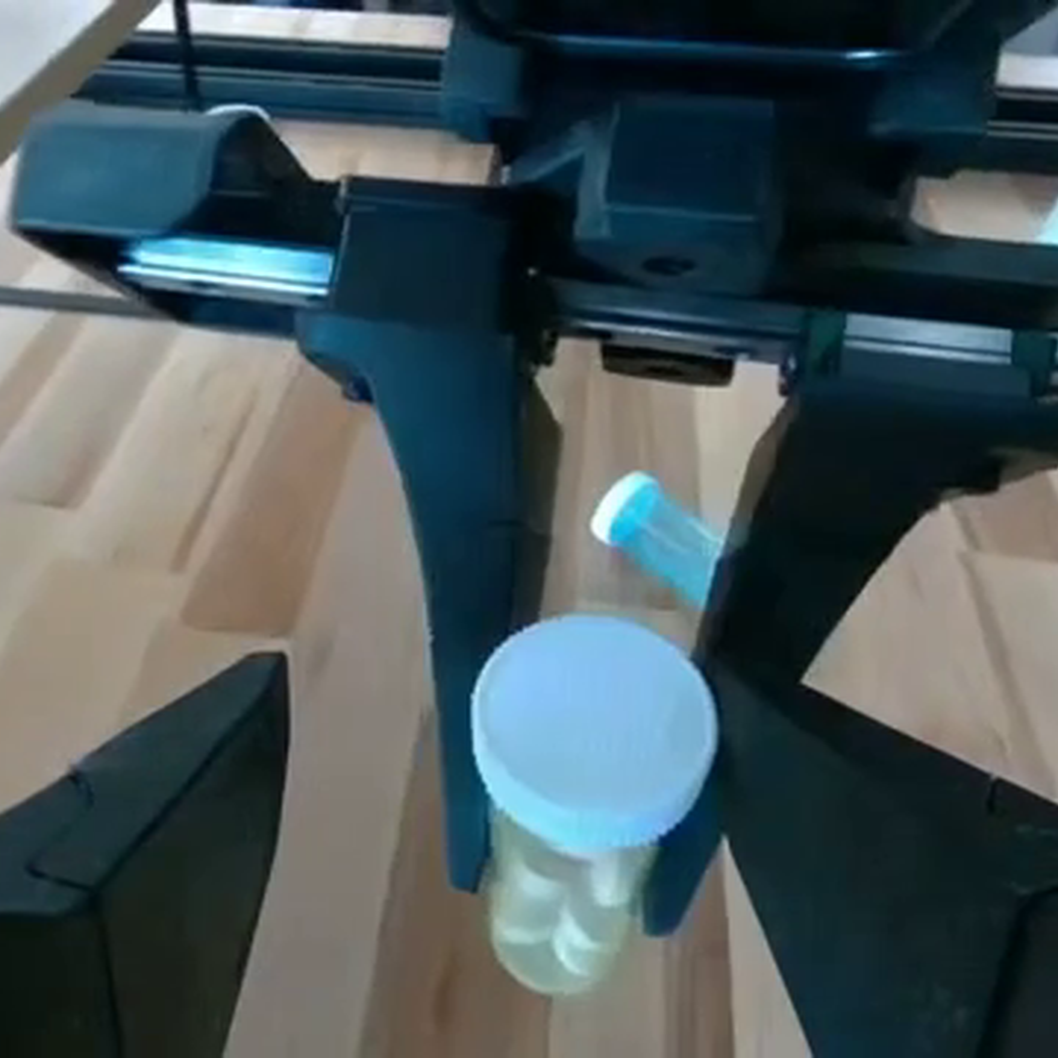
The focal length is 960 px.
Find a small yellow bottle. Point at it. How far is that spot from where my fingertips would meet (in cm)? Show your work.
Where the fingertips would meet: at (517, 703), depth ≈ 11.0 cm
Small yellow bottle: at (595, 715), depth ≈ 10.2 cm
Forward = object depth - fingertip depth = 10.2 - 11.0 = -0.8 cm
Right of the fingertips ≈ 0.8 cm
Down from the fingertips ≈ 0.0 cm
Total distance = √(forward² + right² + down²) = √((-0.8)² + 0.8² + 0.0²) = 1.1 cm
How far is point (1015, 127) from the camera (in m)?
0.535
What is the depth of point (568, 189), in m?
0.126
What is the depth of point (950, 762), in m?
0.079
